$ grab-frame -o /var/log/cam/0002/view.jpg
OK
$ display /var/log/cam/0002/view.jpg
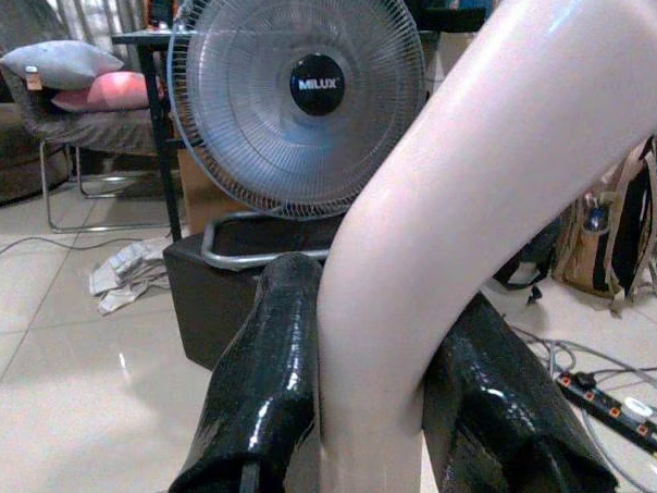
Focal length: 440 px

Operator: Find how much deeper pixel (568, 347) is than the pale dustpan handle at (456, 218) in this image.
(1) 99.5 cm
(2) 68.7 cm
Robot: 1
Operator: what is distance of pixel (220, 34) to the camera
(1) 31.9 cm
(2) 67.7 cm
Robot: 2
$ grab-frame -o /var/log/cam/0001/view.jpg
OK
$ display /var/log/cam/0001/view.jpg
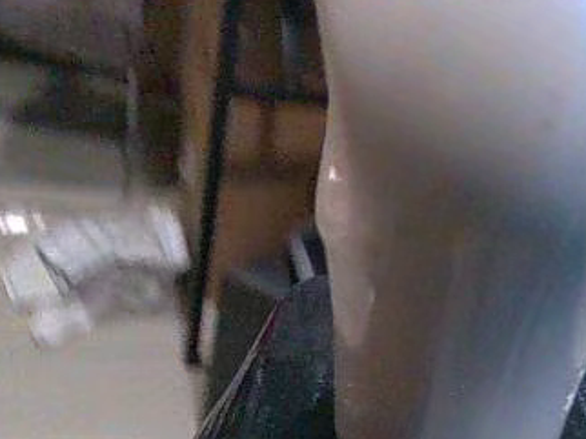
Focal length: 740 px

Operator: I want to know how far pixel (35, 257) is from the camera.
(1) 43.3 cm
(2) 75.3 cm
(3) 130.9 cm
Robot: 3
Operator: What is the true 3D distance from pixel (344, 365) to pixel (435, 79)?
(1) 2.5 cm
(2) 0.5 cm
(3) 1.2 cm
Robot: 1
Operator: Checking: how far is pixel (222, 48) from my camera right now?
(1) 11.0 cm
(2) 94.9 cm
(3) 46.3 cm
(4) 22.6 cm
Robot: 2
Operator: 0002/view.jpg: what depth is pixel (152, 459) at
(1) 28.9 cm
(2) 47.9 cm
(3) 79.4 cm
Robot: 3
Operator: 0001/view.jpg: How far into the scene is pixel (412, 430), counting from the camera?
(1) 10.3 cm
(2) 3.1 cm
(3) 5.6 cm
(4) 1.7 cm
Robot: 3
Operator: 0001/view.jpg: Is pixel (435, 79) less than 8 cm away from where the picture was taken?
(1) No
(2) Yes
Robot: 2
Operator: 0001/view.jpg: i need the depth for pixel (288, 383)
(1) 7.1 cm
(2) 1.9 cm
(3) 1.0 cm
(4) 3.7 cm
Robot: 1
